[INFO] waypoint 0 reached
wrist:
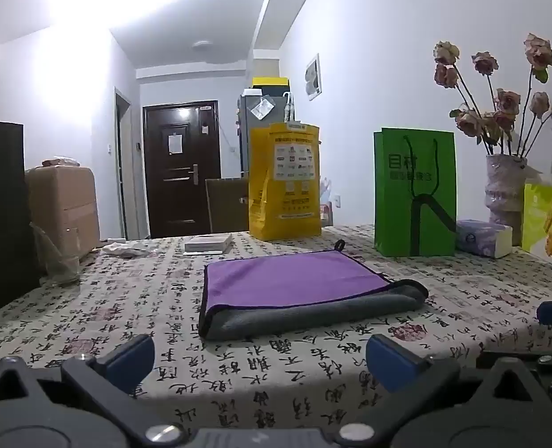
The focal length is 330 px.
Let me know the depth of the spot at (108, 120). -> 322.0 centimeters
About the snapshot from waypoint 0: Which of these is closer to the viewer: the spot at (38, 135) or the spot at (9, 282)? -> The spot at (9, 282)
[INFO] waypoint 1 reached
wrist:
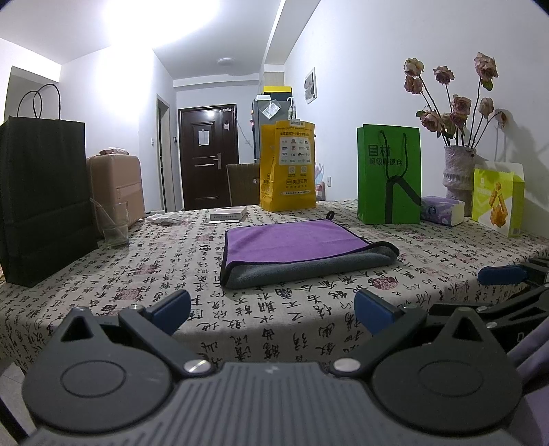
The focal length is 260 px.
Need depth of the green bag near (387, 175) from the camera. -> 63.3 centimeters
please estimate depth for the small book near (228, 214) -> 77.5 centimeters
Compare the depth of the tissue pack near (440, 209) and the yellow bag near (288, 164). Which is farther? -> The yellow bag
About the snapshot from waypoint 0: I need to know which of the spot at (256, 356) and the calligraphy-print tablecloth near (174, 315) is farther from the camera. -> The calligraphy-print tablecloth near (174, 315)
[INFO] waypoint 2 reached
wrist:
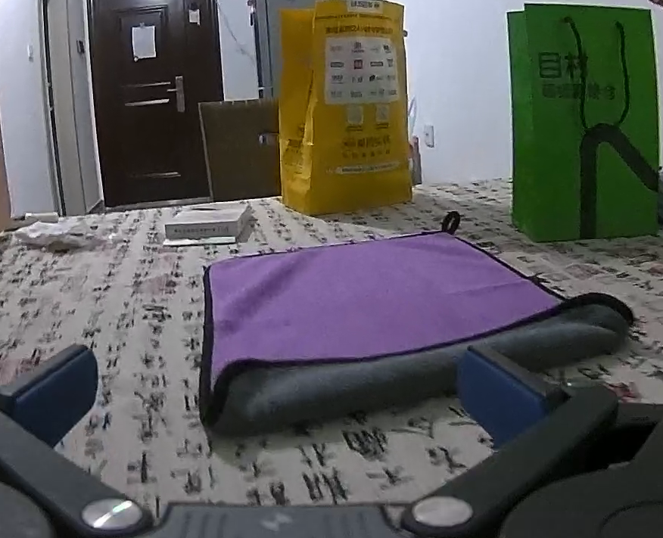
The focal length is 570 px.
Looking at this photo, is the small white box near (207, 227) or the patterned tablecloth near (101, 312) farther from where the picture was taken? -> The small white box
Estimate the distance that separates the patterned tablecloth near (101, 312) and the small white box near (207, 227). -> 25.2 centimeters
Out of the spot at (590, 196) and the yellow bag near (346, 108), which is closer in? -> The spot at (590, 196)
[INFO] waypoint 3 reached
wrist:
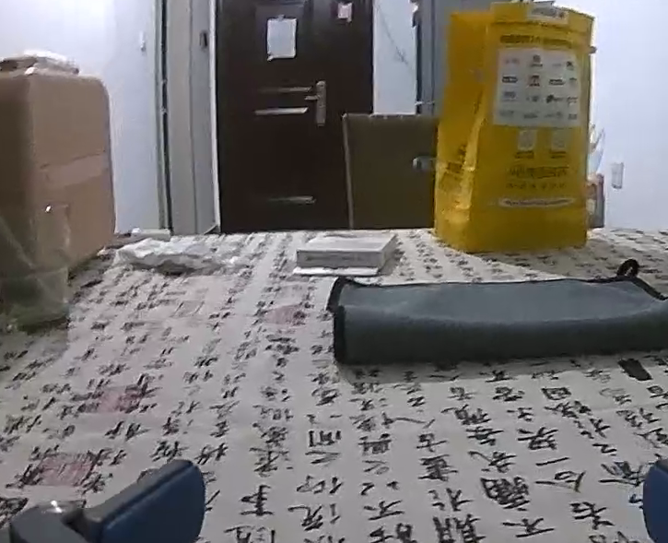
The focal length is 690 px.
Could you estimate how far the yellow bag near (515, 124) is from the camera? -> 79.4 centimeters
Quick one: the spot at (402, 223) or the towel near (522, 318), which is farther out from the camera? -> The spot at (402, 223)
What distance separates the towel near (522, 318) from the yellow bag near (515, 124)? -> 37.8 centimeters
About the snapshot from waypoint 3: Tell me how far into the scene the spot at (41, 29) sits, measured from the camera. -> 287.2 centimeters
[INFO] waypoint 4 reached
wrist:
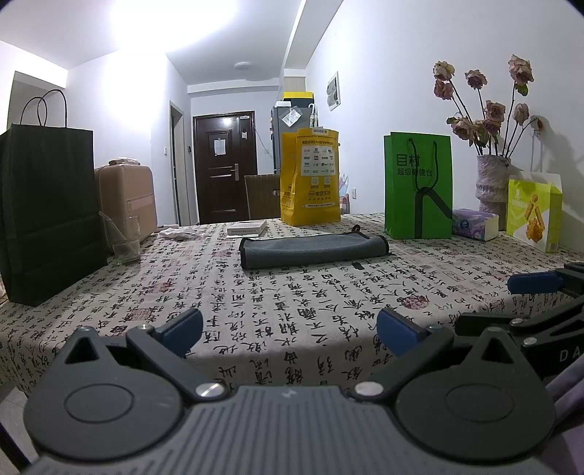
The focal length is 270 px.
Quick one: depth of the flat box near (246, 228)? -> 77.4 centimeters
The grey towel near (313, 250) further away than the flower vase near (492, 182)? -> No
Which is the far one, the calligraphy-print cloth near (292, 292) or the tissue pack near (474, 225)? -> The tissue pack
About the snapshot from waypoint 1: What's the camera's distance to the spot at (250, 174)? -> 158.6 centimeters
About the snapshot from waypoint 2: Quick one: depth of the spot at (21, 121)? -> 289.0 centimeters
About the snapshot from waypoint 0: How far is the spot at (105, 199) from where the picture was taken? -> 314.3 centimeters
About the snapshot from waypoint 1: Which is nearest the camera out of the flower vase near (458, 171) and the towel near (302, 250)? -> The towel
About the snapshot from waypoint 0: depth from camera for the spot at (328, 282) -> 51.4 centimeters
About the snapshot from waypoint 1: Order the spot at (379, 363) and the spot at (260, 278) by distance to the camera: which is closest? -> The spot at (379, 363)
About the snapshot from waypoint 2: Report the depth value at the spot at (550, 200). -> 61.8 centimeters
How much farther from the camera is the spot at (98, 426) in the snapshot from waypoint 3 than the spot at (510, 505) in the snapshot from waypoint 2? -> 32.7 centimeters
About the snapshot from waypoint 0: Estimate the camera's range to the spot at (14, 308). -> 41.3 centimeters
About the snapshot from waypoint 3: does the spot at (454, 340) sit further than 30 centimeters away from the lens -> Yes
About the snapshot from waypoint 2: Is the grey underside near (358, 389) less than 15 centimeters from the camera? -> No
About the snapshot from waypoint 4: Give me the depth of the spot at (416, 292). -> 36.7 centimeters
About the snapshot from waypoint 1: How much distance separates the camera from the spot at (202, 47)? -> 299.8 centimeters
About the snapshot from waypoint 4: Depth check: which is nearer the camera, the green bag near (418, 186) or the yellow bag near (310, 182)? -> The green bag
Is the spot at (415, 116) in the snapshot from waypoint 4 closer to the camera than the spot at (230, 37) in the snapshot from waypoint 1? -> Yes
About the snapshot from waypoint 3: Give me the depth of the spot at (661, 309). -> 48.4 centimeters
